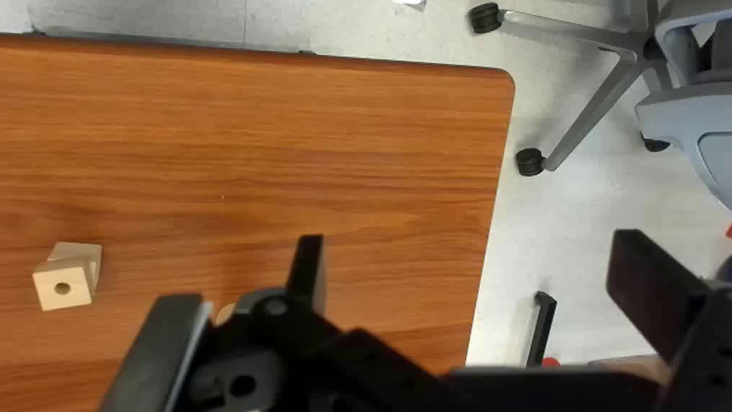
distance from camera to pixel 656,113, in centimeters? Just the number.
83.6
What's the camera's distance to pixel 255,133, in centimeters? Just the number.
39.0
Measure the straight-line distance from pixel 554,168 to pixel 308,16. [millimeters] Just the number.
709
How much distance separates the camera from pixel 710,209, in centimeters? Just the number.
157.9
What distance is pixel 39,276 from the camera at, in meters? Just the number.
0.345
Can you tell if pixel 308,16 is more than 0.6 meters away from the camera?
yes
